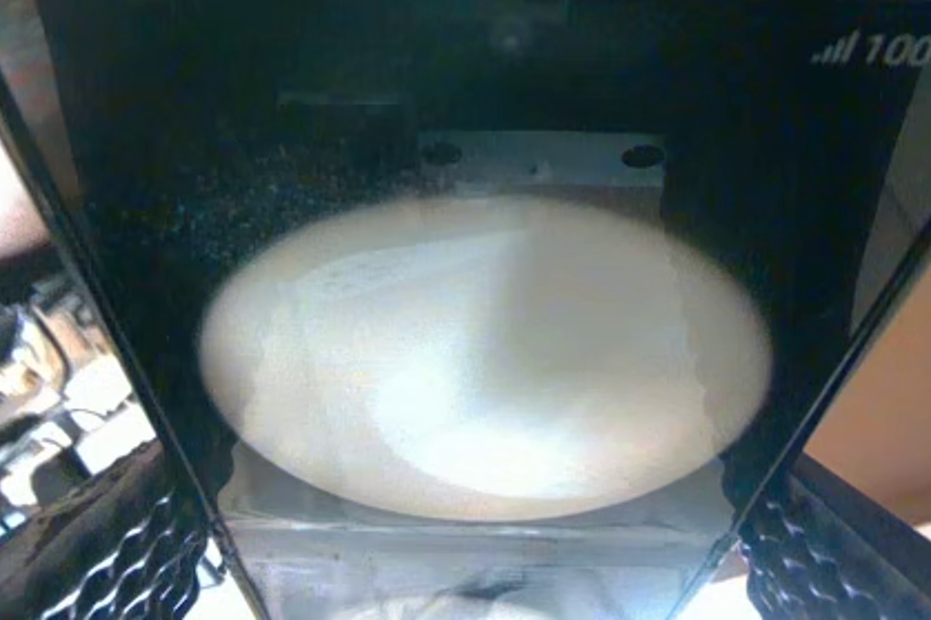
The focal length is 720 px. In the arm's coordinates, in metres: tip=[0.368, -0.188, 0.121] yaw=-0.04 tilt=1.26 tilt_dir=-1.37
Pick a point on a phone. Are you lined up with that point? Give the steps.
Phone: at (503, 167)
Going straight down, the gripper lands at: (480, 476)
Gap right in the image: about 0.026 m
Gap up in the image: about 0.029 m
Image right, in the arm's axes = (cos(yaw), sin(yaw)) = (cos(-0.04), sin(-0.04)) = (0.999, -0.040)
Image up, in the arm's axes = (-sin(yaw), cos(yaw)) = (0.040, 0.999)
Move = gap right * image right + gap up * image up = 0.026 * (0.999, -0.040) + 0.029 * (0.040, 0.999) = (0.027, 0.028) m
Target = tip + move = (0.368, -0.188) + (0.027, 0.028) = (0.395, -0.160) m
Distance to move = sqrt(0.027^2 + 0.028^2) = 0.039 m
Lined up (within 0.02 m)? 0.039 >= 0.02, so no
